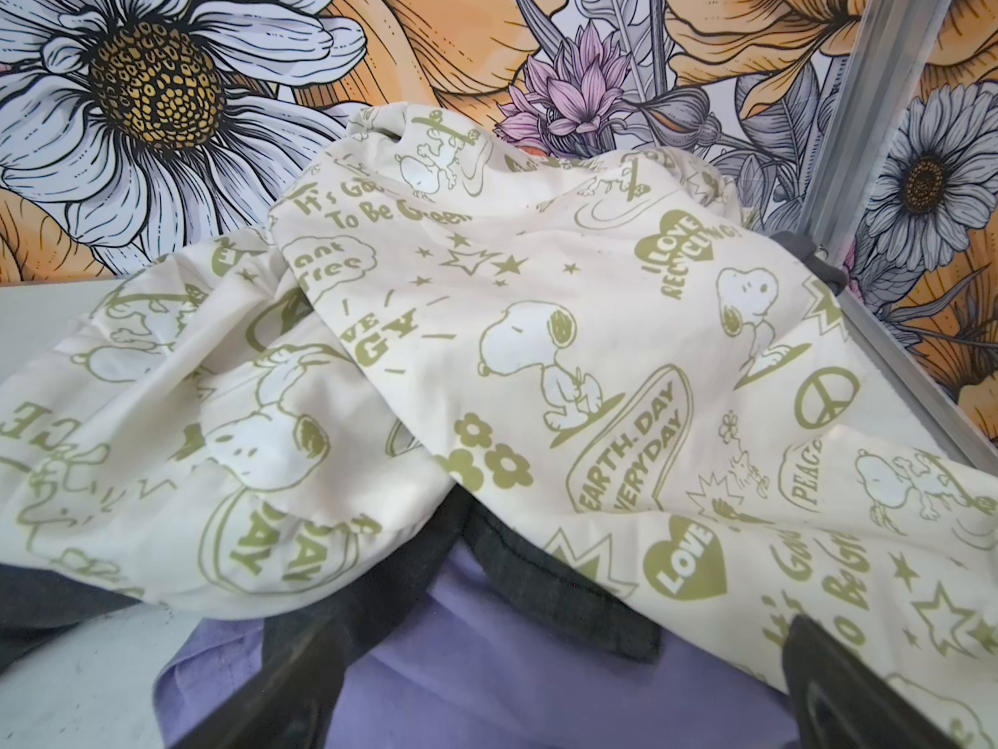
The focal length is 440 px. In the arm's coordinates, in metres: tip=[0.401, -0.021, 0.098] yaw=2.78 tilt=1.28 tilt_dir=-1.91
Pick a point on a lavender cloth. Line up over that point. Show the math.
Lavender cloth: pixel (470, 685)
Spot straight below the gripper: (567, 722)
Error right in the image ~ -0.033 m
Error up in the image ~ 0.011 m
Image right, in the arm's axes = (cos(yaw), sin(yaw)) = (cos(2.78), sin(2.78)) = (-0.935, 0.354)
Image up, in the arm's axes = (-sin(yaw), cos(yaw)) = (-0.354, -0.935)
Move = error right * image right + error up * image up = -0.033 * (-0.935, 0.354) + 0.011 * (-0.354, -0.935) = (0.027, -0.022) m
New position = tip + move = (0.401, -0.021) + (0.027, -0.022) = (0.428, -0.043) m
Length of the move = sqrt(0.027**2 + (-0.022)**2) = 0.035 m
Lined up to begin with (within 0.02 m)? 0.035 >= 0.02, so no
